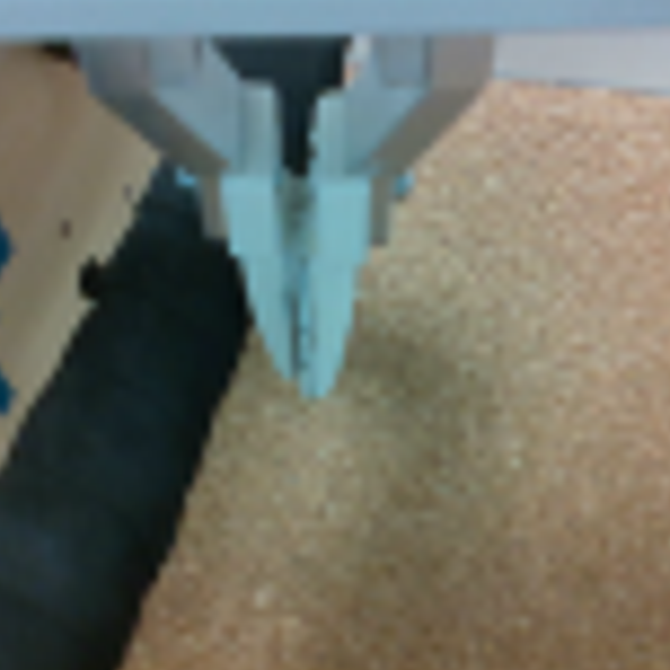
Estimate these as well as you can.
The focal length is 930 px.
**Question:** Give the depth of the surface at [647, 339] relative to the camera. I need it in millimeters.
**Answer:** 344

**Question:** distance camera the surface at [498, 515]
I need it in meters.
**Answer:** 0.311

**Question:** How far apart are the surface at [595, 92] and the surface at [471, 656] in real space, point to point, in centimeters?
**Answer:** 25.0

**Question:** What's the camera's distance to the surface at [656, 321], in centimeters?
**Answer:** 34.8

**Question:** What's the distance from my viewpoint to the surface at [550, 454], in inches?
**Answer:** 12.7

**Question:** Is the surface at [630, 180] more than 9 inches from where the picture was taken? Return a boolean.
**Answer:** true

